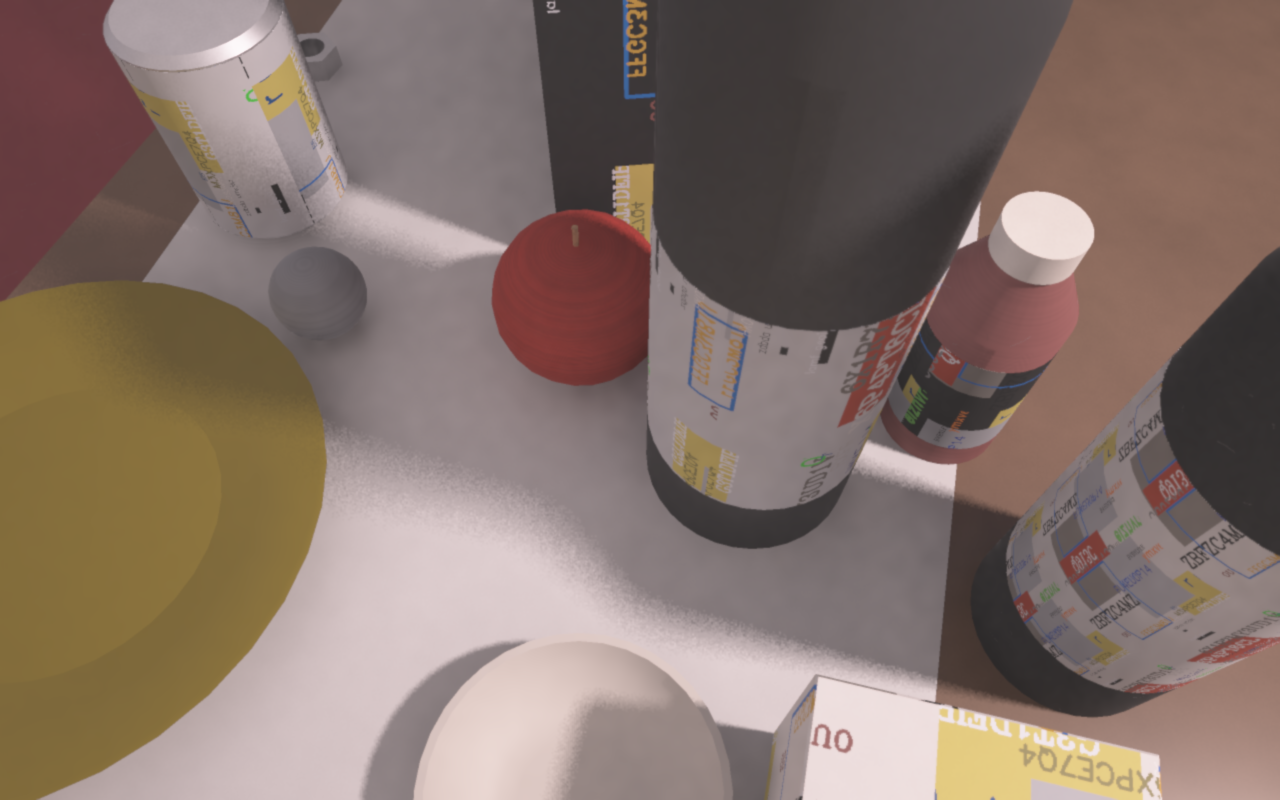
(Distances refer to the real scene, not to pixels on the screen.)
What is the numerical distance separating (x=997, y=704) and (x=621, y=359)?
198 millimetres

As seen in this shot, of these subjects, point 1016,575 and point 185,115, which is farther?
point 185,115

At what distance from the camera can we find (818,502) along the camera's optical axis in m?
0.340

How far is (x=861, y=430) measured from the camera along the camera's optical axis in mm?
299

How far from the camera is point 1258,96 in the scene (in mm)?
512

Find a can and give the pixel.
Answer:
(233, 108)

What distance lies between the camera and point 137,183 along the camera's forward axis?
47.1cm

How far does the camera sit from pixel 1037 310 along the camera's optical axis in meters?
0.303

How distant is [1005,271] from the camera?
29.9cm

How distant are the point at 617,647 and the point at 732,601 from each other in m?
0.058

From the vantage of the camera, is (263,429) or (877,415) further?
(263,429)

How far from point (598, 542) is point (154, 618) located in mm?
176

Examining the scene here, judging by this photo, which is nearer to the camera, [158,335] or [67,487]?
[67,487]

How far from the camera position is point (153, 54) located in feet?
1.171

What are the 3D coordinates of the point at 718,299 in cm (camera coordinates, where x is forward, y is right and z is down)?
(23.6, 2.1, -2.7)

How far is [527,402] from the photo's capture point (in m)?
0.401

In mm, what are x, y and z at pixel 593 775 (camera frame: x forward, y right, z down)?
(316, -17, 135)

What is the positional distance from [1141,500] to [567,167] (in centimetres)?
25.9

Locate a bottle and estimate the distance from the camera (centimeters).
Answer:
[990, 330], 31.1 centimeters
